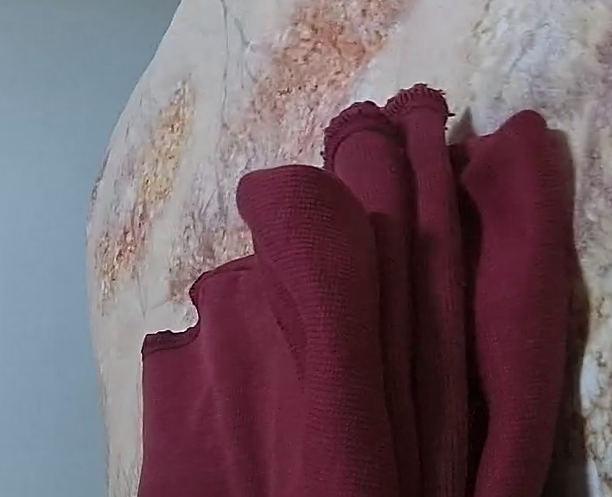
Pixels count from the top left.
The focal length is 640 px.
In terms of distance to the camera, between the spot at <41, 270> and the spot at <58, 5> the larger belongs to the spot at <58, 5>.
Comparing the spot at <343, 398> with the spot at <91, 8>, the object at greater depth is the spot at <91, 8>.
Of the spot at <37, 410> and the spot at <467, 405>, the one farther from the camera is the spot at <37, 410>.
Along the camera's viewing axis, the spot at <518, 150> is 0.14 meters out.
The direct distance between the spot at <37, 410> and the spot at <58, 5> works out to 1.52 meters.
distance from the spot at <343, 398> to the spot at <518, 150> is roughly 0.07 meters
